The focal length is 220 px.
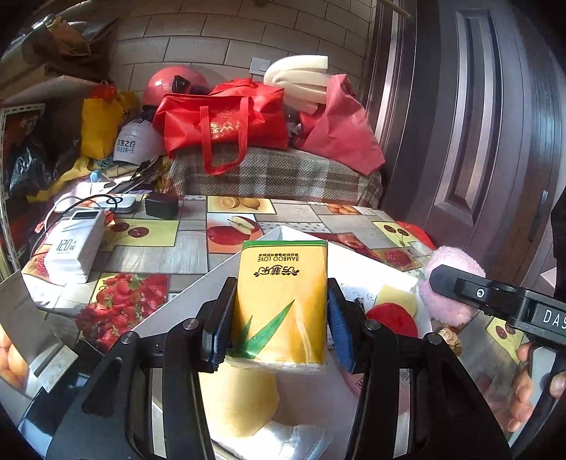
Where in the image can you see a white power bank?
[72, 247]

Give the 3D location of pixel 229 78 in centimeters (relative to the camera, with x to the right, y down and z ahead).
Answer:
(-21.3, -65.7, 74.7)

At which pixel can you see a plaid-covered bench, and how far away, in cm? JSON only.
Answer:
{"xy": [276, 173], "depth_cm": 65.9}

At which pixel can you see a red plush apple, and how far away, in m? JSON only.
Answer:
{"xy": [393, 320], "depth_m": 0.190}

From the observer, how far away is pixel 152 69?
0.618 metres

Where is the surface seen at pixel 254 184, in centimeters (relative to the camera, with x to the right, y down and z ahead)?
(-7.7, -14.6, 66.0)

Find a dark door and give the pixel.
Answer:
(477, 141)

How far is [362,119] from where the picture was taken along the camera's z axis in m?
0.648

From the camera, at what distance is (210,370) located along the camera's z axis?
2.52 inches

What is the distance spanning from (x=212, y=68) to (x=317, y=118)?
508 millimetres

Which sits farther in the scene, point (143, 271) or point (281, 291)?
point (143, 271)

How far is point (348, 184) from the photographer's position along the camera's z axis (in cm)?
70.1

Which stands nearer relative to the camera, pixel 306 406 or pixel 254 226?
pixel 306 406

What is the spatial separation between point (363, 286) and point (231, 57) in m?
0.977

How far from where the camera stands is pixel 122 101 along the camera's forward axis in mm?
531

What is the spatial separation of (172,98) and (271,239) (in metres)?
0.523

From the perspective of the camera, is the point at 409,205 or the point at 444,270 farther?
the point at 409,205

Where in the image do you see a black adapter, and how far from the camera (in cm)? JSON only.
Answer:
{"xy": [161, 205], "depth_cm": 37.6}

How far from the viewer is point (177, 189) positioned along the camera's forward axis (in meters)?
0.600

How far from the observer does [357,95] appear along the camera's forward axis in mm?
859

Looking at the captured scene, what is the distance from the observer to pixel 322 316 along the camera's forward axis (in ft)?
0.305

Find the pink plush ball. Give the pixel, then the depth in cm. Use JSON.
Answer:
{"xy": [451, 259], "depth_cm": 11.4}

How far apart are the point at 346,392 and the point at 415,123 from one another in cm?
90.5
